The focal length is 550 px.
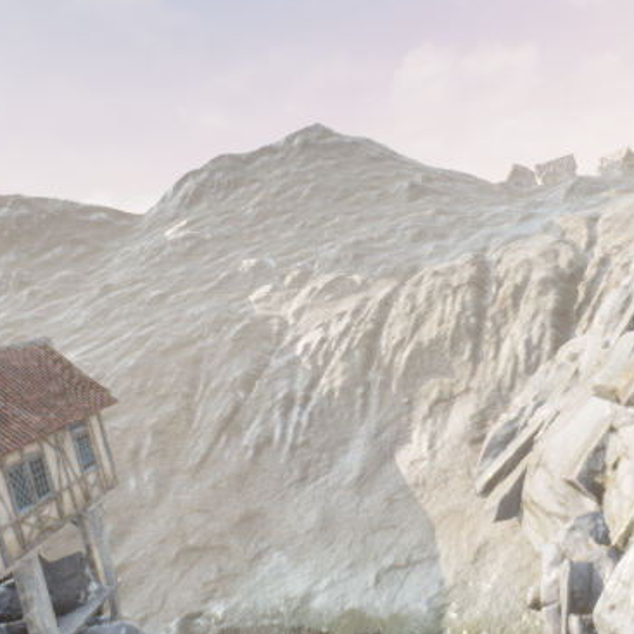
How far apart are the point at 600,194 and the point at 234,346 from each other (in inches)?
1805

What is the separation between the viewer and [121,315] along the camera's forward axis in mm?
73765

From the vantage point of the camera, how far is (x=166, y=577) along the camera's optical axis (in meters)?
32.1

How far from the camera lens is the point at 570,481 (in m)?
24.1

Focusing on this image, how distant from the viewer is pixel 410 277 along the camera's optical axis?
5973 cm

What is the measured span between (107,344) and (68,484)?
4922 cm

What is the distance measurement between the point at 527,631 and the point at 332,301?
42.2 m

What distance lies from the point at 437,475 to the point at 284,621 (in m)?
11.5

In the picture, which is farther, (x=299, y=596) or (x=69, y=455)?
(x=299, y=596)

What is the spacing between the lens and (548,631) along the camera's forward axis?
20123 mm

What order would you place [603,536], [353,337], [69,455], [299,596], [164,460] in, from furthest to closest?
[353,337] → [164,460] → [299,596] → [603,536] → [69,455]

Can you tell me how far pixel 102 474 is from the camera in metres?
20.7

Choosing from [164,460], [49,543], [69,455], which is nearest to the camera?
[69,455]

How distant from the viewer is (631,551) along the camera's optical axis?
18069 millimetres

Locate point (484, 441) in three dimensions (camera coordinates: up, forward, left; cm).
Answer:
(-745, 3306, -1009)

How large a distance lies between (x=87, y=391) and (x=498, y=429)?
2257cm

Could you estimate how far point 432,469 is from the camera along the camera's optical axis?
33221 millimetres

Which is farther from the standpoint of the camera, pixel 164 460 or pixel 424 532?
pixel 164 460

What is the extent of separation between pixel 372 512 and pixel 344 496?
262cm

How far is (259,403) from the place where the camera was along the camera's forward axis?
4522cm

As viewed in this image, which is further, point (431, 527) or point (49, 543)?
point (49, 543)

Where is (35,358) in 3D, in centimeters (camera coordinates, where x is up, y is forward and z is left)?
(-152, 2105, 1042)

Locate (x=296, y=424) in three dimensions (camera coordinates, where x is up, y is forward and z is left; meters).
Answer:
(-7.98, 41.72, 1.48)
